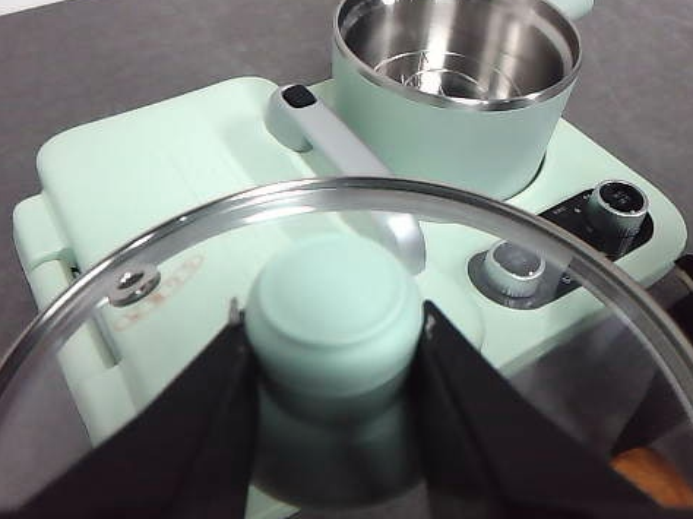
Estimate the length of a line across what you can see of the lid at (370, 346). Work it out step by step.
Actual span: about 15.2 cm
Edges: (11, 352), (685, 342)
Span in the image = sqrt((685 - 11)^2 + (352 - 342)^2) = 674 px
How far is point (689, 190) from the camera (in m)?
0.529
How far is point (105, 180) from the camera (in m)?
0.386
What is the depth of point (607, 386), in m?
0.158
